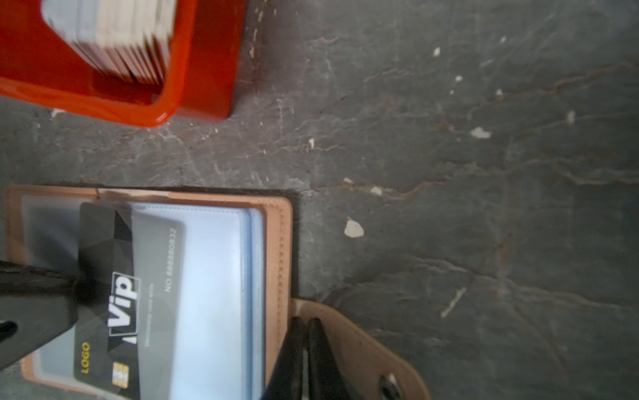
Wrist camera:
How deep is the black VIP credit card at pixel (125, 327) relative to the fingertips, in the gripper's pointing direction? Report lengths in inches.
0.3 in

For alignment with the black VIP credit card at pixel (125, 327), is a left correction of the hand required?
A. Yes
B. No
A

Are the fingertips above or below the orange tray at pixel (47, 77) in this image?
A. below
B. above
A

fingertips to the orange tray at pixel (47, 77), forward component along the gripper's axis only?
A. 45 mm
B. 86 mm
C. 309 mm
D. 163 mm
A

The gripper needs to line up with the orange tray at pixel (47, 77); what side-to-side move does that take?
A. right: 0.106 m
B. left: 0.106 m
B

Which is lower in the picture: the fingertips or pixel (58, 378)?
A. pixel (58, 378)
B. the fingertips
A

